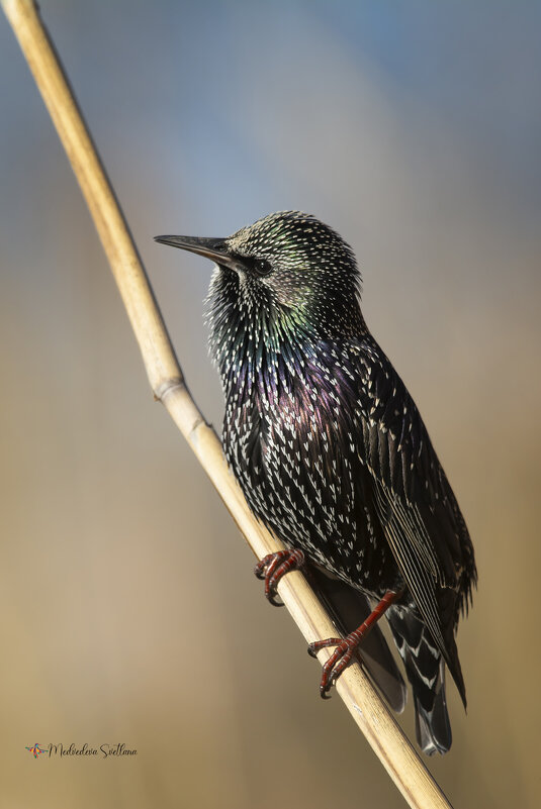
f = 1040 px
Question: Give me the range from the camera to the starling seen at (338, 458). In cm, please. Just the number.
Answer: 29.6

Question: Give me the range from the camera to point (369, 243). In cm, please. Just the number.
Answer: 40.8

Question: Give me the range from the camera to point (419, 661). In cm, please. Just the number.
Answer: 32.6

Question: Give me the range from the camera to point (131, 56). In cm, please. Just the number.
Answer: 41.3

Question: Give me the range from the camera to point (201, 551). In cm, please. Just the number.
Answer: 41.9

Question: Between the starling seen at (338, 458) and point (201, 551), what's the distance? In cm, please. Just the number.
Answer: 13.9

